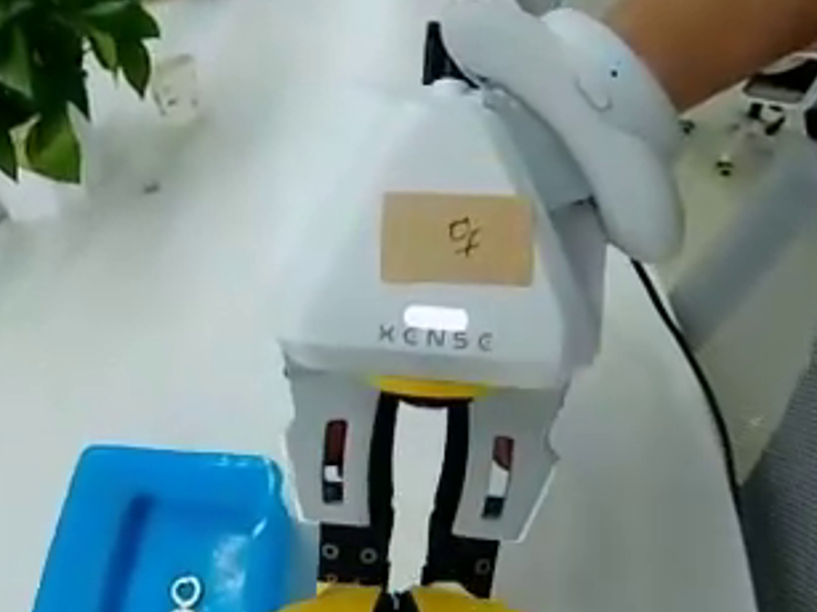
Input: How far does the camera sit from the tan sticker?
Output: 0.092 m or so.
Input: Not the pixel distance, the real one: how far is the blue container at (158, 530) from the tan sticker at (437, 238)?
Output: About 0.283 m.
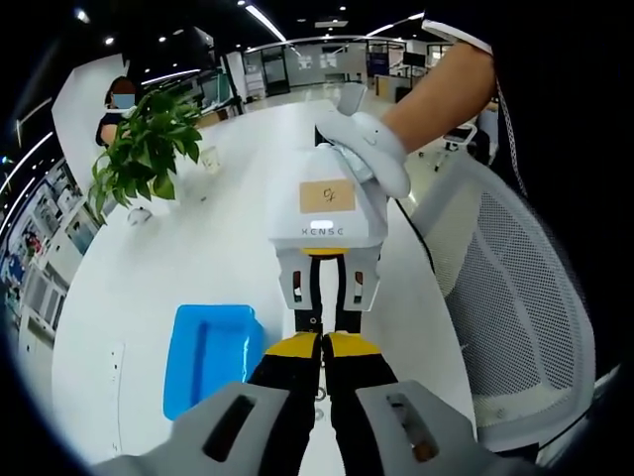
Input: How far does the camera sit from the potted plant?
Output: 0.325 m or so.
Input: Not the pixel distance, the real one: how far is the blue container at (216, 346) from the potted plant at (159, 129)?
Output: About 0.471 m.
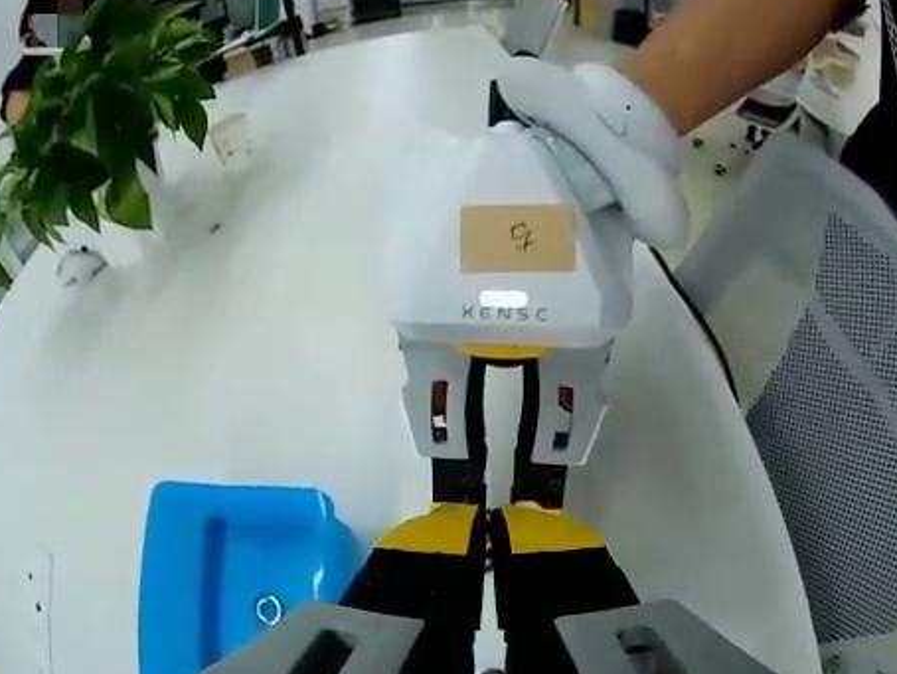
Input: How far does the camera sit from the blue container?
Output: 0.193 m or so.
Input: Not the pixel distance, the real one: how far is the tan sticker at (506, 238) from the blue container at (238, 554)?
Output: About 0.247 m.
